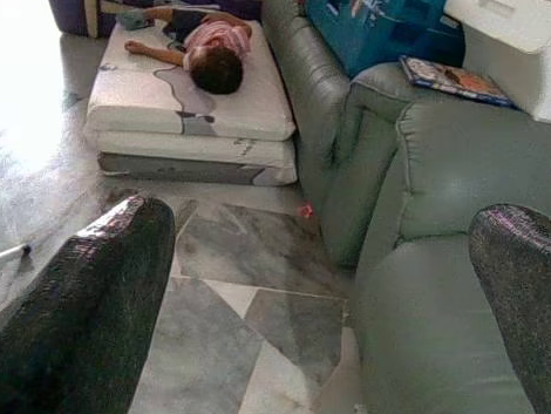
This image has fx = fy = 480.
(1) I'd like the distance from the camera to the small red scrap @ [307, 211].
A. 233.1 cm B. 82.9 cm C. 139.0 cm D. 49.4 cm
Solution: C
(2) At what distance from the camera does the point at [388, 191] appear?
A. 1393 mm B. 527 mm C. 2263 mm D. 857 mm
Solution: D
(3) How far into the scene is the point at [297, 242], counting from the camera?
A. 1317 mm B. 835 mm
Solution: A
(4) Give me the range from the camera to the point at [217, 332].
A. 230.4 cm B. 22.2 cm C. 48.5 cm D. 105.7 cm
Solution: D
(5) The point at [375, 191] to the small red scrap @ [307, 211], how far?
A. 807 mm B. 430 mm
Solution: B
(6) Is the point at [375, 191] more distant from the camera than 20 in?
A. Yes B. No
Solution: A
